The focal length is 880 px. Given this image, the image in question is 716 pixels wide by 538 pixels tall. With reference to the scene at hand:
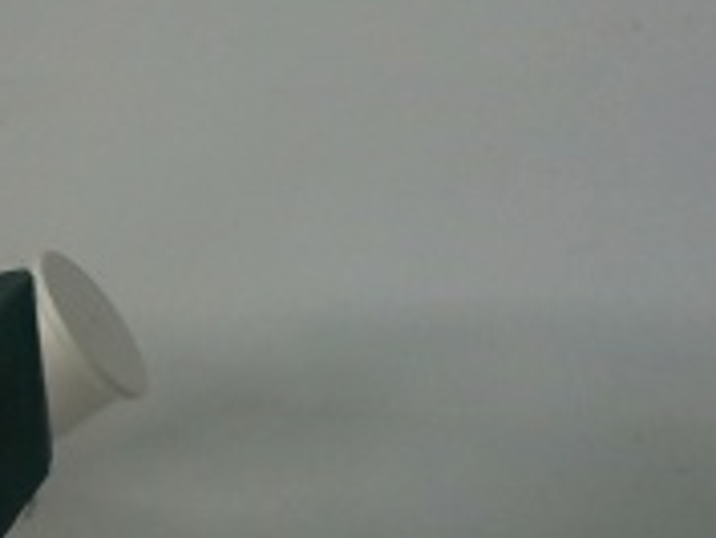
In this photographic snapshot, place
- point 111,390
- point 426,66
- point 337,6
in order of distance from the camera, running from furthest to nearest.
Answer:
point 337,6
point 426,66
point 111,390

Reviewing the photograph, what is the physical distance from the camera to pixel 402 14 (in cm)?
24.2

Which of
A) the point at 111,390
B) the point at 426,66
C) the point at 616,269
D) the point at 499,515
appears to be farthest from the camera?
the point at 426,66

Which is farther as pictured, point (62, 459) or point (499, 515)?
point (62, 459)

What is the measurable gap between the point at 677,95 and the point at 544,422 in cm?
8.6

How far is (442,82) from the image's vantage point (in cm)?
22.4

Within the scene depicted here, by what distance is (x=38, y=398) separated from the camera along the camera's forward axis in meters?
0.096

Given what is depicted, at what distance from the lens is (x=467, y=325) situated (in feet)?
0.606

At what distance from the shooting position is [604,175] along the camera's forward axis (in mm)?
196

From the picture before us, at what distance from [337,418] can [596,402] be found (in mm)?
51

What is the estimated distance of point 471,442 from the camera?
17.1 cm

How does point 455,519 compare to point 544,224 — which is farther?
point 544,224

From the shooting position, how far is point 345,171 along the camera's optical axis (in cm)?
21.6

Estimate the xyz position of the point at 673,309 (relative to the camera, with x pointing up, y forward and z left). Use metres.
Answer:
(-0.008, 0.175, -0.063)

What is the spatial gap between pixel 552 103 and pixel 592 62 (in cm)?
1.6

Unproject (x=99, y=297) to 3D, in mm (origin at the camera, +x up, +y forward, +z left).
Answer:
(-4, 139, 41)

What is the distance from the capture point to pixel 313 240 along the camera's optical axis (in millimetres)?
207

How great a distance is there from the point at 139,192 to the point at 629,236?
123 millimetres

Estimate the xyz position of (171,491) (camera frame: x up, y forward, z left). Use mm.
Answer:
(-46, 182, 38)

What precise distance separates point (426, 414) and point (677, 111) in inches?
3.60

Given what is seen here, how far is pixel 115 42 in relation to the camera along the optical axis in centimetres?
26.8

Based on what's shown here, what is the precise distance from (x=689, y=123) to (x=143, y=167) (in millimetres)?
137
